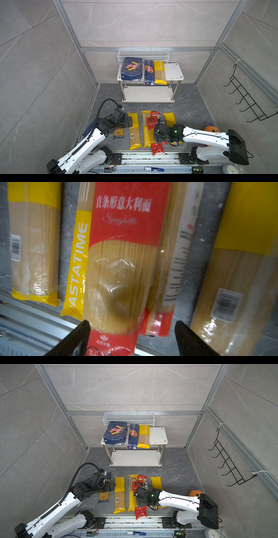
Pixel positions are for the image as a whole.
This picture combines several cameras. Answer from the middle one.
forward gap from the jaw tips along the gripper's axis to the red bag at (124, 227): 5 centimeters.
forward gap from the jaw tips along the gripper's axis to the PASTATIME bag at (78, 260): 7 centimeters.
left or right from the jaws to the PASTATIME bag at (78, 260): Left.
